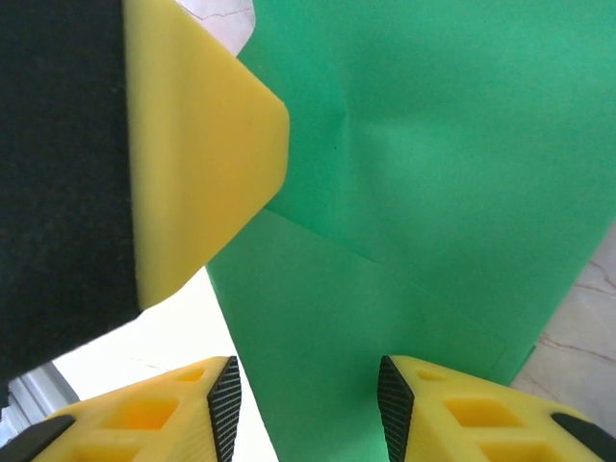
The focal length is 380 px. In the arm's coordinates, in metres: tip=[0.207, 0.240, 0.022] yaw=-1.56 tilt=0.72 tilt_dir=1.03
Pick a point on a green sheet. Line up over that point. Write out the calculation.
Green sheet: pixel (441, 211)
Where the gripper would land: (338, 356)
Gap right in the picture ≈ 0.026 m
Gap up in the picture ≈ 0.041 m
Picture right, in the arm's axes = (cos(yaw), sin(yaw)) = (cos(-1.56), sin(-1.56)) = (0.011, -1.000)
Picture up, in the arm's axes = (-sin(yaw), cos(yaw)) = (1.000, 0.011)
Move = gap right × picture right + gap up × picture up = 0.026 × (0.011, -1.000) + 0.041 × (1.000, 0.011) = (0.041, -0.026) m
Goal = tip + move = (0.207, 0.240) + (0.041, -0.026) = (0.248, 0.214) m
Distance to move = √(0.041² + (-0.026)²) = 0.049 m
Already lined up (within 0.02 m)? 0.049 ≥ 0.02, so no
